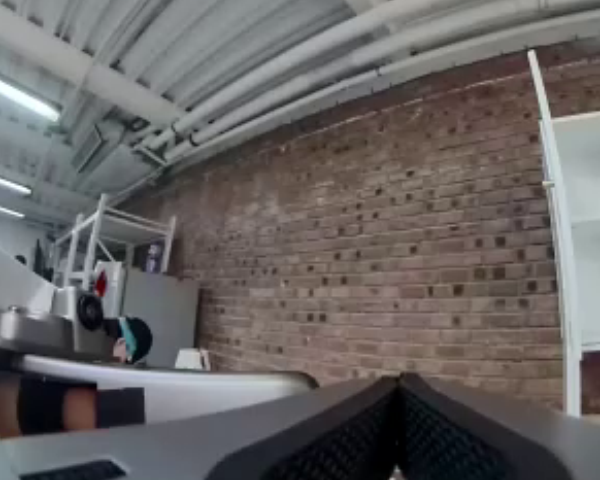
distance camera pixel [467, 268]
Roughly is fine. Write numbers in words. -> one hundred five centimetres
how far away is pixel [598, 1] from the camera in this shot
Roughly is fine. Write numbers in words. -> sixty-six centimetres
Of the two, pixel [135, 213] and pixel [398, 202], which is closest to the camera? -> pixel [398, 202]
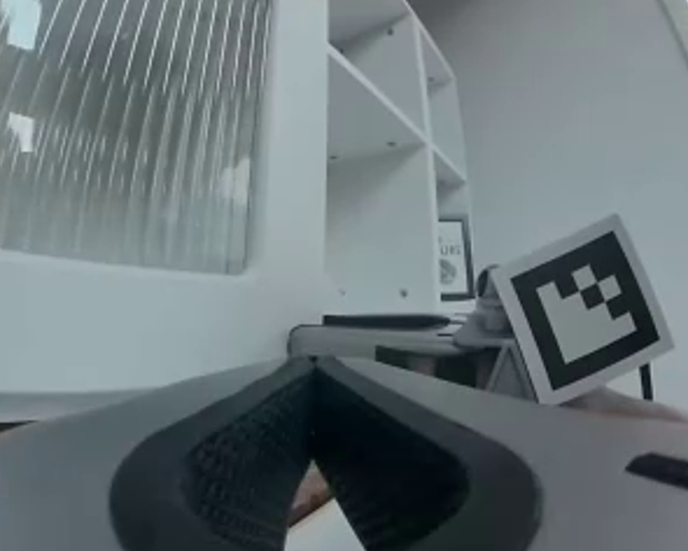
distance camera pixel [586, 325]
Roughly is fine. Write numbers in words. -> fourteen centimetres
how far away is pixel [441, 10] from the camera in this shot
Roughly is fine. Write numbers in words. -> one hundred fourteen centimetres
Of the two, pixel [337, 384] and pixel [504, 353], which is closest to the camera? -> pixel [337, 384]
